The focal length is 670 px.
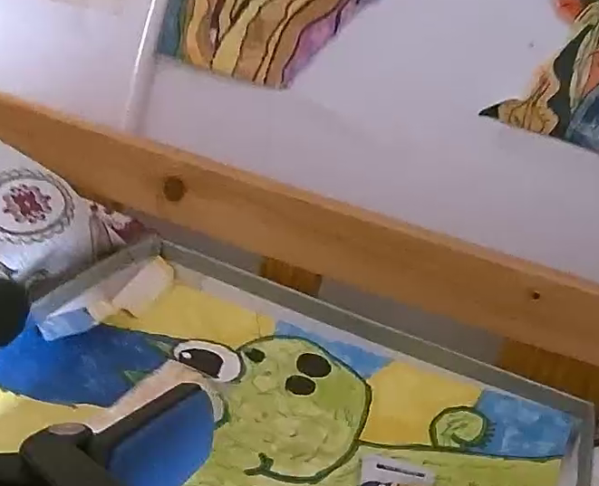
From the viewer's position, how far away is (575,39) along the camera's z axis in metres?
0.46

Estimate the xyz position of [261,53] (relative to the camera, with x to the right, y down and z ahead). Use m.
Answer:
(-0.035, -0.155, 0.546)

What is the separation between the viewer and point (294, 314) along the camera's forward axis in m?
0.49

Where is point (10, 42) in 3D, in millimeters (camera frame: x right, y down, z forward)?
(-304, -198, 632)

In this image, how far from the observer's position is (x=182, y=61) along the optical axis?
570 mm

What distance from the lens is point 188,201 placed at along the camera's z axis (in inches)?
20.37

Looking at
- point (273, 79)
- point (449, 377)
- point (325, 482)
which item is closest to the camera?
point (325, 482)

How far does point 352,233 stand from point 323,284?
0.05m

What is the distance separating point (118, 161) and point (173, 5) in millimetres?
146

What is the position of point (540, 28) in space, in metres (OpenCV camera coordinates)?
(0.178, -0.164, 0.472)

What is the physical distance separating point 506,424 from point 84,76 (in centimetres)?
47.4

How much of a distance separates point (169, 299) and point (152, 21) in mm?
248

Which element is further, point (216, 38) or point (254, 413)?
point (216, 38)

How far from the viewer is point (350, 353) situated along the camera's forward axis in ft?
1.52

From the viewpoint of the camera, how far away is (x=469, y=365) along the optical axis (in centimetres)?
43.8

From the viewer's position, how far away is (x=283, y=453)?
382mm

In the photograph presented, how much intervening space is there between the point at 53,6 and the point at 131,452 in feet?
2.00

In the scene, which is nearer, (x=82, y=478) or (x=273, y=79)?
(x=82, y=478)

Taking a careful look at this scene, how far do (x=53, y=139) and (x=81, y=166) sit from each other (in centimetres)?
3.8

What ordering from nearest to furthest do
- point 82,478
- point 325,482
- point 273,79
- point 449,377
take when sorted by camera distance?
point 82,478
point 325,482
point 449,377
point 273,79

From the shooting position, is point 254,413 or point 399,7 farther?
point 399,7

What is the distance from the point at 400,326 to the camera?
18.86 inches

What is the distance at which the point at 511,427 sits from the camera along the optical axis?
1.348ft
